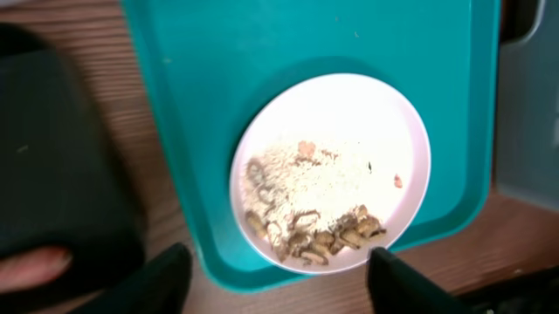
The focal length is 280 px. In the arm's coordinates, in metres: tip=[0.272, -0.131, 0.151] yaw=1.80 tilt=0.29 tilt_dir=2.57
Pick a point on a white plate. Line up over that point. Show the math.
White plate: pixel (344, 105)
Going straight down, the gripper lands at: (242, 155)
Error right in the image ≈ 0.089 m
Error up in the image ≈ 0.039 m
Image right, in the arm's axes = (cos(yaw), sin(yaw)) = (cos(1.80), sin(1.80)) = (-0.227, 0.974)
Image up, in the arm's axes = (-sin(yaw), cos(yaw)) = (-0.974, -0.227)
Move = error right × image right + error up × image up = 0.089 × (-0.227, 0.974) + 0.039 × (-0.974, -0.227) = (-0.058, 0.078) m
New position = tip + move = (0.272, -0.131) + (-0.058, 0.078) = (0.214, -0.053) m
Distance to move = √((-0.058)² + 0.078²) = 0.097 m
Lined up already (within 0.02 m)? 0.097 ≥ 0.02, so no
